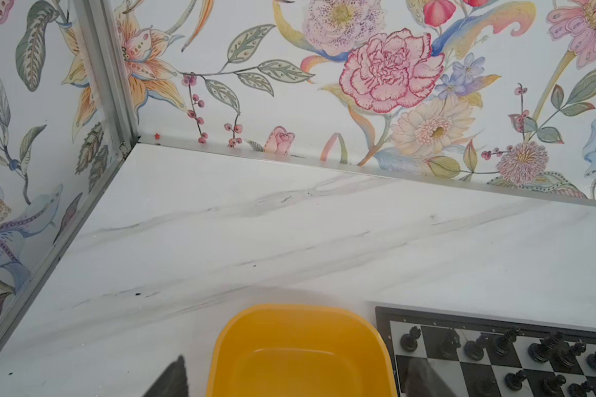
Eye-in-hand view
Which way, left or right, is the correct direction to pan the camera to centre the black pawn near column 408, row 340? Right.
Facing the lens head-on, would the black pawn near column 408, row 340 be off to your left or right? Left.
